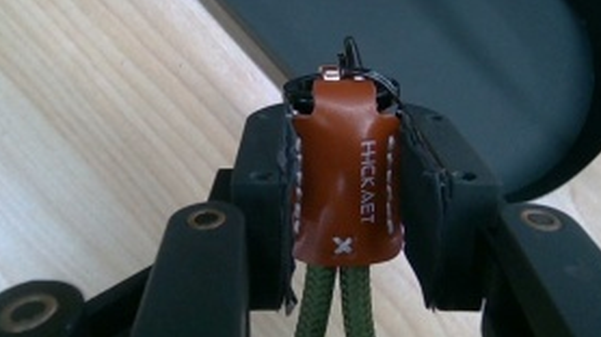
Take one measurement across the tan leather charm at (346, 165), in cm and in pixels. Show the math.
Actual span ≈ 3.8 cm
Edges: (346, 78), (346, 264)
Span in pixels = 264 − 78 = 186 px
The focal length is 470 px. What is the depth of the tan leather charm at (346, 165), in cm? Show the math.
Depth = focal length × actual span / span in pixels = 470 × 3.8 / 186 = 9.6 cm
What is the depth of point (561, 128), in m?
0.255
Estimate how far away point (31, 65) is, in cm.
25.2
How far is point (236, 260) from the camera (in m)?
0.062
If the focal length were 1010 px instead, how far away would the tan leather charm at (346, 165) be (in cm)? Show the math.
Depth = focal length × actual span / span in pixels = 1010 × 3.8 / 186 = 20.6 cm
